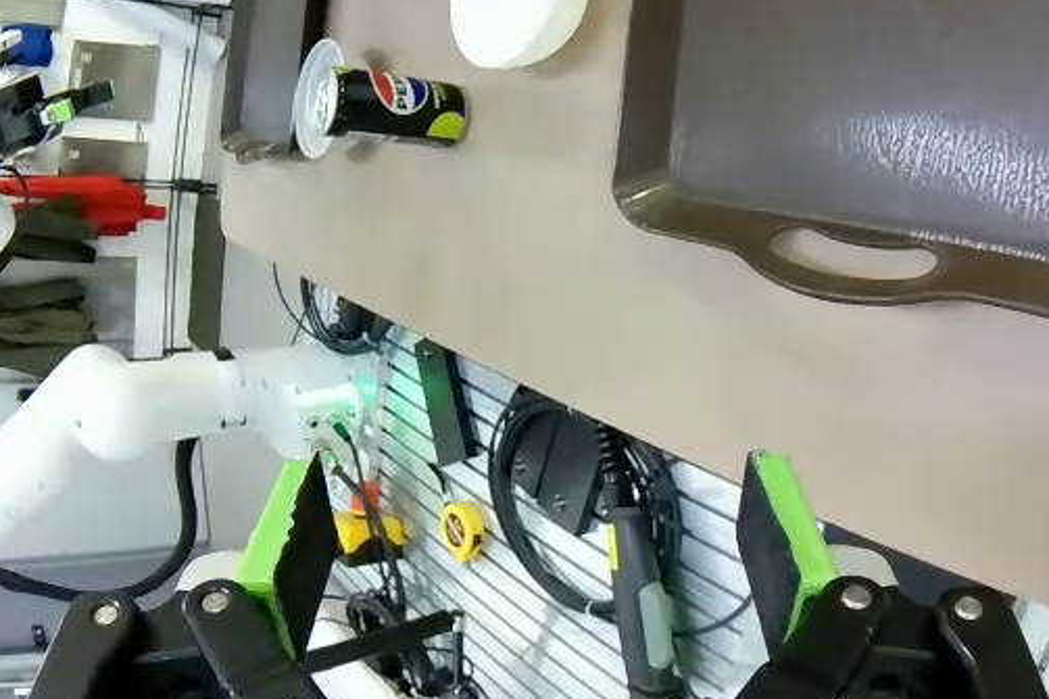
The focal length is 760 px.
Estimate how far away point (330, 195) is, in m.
0.77
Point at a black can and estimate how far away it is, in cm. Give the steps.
Pixel: (378, 103)
Endpoints: (392, 136), (398, 76)
Size in the image = sqrt((398 - 392)**2 + (136 - 76)**2) = 60 px
Physical size ~ 4.4 cm
Distance from the camera = focal length * physical size / size in the image = 760 * 4.4 / 60 = 55.7 cm
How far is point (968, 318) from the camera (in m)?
0.29
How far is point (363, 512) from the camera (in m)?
0.92
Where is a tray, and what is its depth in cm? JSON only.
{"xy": [901, 40], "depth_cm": 30.5}
